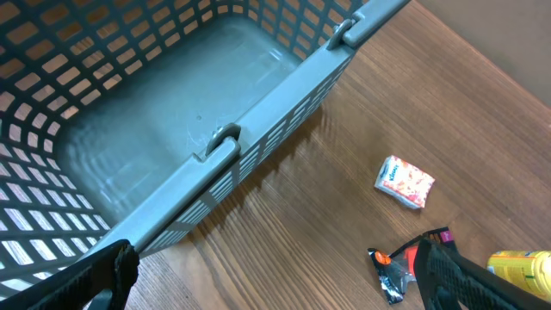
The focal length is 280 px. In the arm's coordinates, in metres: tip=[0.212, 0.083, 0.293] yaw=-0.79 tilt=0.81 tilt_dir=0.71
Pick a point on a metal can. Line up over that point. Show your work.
Metal can: pixel (523, 267)
Going straight down, the gripper lands at: (257, 256)
Offset right in the picture: about 0.330 m
Offset up in the picture: about -0.010 m
Picture right, in the arm's axes = (cos(yaw), sin(yaw)) = (cos(-0.79), sin(-0.79)) = (0.704, -0.710)
Picture up, in the arm's axes = (-sin(yaw), cos(yaw)) = (0.710, 0.704)
Move = offset right * picture right + offset up * picture up = 0.330 * (0.704, -0.710) + (-0.010) * (0.710, 0.704) = (0.225, -0.241) m
Target = tip + move = (0.212, 0.083) + (0.225, -0.241) = (0.437, -0.158) m
Length of the move = sqrt(0.225^2 + (-0.241)^2) = 0.330 m
Lined up before the move (within 0.02 m)? 0.330 >= 0.02, so no
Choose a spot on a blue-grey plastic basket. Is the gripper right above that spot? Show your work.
Blue-grey plastic basket: pixel (159, 89)
Going straight down, the gripper lands at: (257, 256)
Offset right in the picture: about -0.155 m
Offset up in the picture: about 0.233 m
Picture right, in the arm's axes = (cos(yaw), sin(yaw)) = (cos(-0.79), sin(-0.79)) = (0.704, -0.710)
Picture up, in the arm's axes = (-sin(yaw), cos(yaw)) = (0.710, 0.704)
Move = offset right * picture right + offset up * picture up = -0.155 * (0.704, -0.710) + 0.233 * (0.710, 0.704) = (0.056, 0.274) m
Target = tip + move = (0.212, 0.083) + (0.056, 0.274) = (0.268, 0.357) m
Length of the move = sqrt(0.056^2 + 0.274^2) = 0.280 m
Lined up (within 0.02 m)? 0.280 >= 0.02, so no
